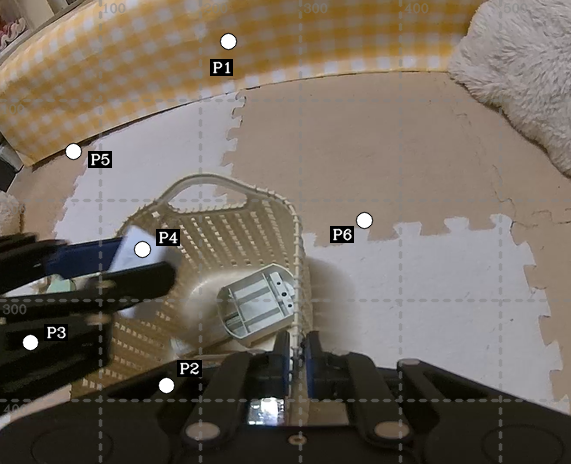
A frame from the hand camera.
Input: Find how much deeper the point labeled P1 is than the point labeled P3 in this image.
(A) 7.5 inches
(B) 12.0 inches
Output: B
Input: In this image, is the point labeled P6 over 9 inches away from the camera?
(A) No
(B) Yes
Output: B
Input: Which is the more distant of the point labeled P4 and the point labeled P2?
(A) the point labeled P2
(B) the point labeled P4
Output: B
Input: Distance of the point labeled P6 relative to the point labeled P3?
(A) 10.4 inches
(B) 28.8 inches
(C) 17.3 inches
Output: A
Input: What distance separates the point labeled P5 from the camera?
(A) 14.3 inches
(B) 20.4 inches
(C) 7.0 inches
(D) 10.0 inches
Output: B
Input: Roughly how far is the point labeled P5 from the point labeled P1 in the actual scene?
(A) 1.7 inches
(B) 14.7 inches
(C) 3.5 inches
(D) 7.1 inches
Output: B
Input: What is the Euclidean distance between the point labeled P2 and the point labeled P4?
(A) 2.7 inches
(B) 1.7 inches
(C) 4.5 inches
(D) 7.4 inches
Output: C
